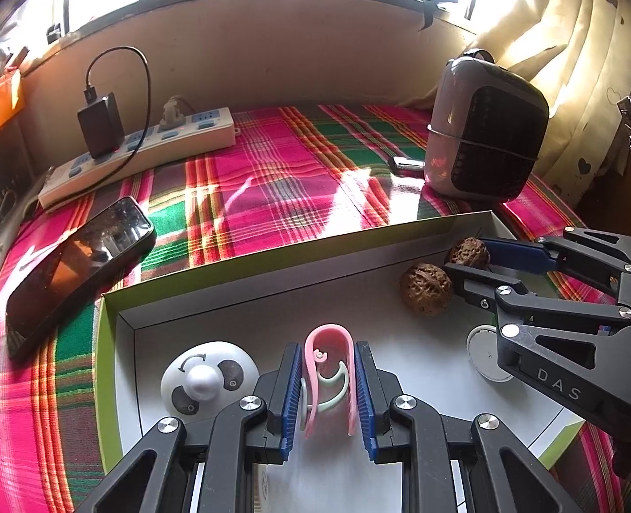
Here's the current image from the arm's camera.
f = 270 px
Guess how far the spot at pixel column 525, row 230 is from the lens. 0.211 m
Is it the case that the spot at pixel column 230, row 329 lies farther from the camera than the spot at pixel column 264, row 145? Nope
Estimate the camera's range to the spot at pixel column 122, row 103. 0.295 m
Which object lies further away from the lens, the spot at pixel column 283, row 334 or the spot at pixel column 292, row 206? The spot at pixel column 292, row 206
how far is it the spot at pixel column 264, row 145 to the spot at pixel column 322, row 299 0.198 m
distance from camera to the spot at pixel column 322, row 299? 0.147 m
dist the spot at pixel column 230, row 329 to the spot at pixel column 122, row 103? 0.411 m
